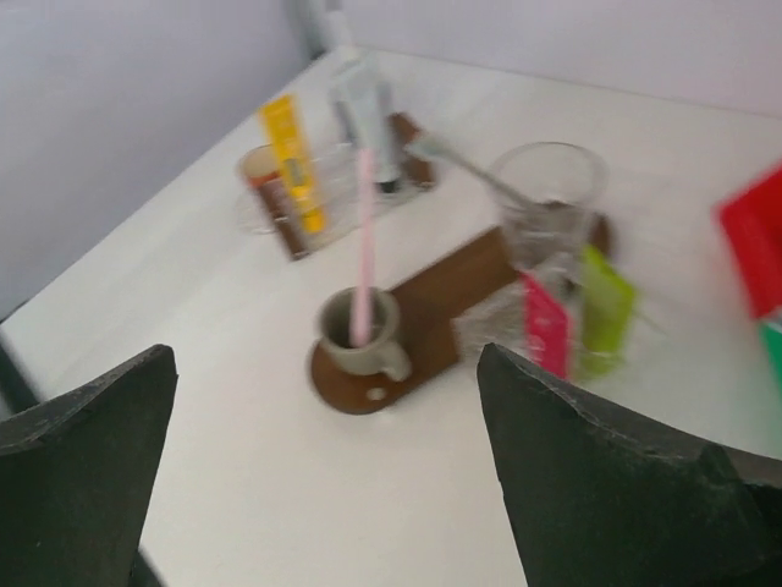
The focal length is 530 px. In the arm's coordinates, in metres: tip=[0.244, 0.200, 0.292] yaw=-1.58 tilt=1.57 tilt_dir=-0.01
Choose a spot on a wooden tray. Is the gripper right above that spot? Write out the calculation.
Wooden tray: pixel (474, 272)
Where the gripper would land: (462, 566)
Error right in the image ~ 0.052 m
Error up in the image ~ 0.238 m
Image right, in the arm's axes = (cos(yaw), sin(yaw)) = (cos(-1.58), sin(-1.58)) = (-0.009, -1.000)
Image up, in the arm's axes = (-sin(yaw), cos(yaw)) = (1.000, -0.009)
Move = error right * image right + error up * image up = 0.052 * (-0.009, -1.000) + 0.238 * (1.000, -0.009) = (0.238, -0.054) m
Goal = tip + move = (0.244, 0.200) + (0.238, -0.054) = (0.482, 0.146) m
Distance to move = sqrt(0.238**2 + (-0.054)**2) = 0.244 m
Lined up (within 0.02 m)? 0.244 >= 0.02, so no
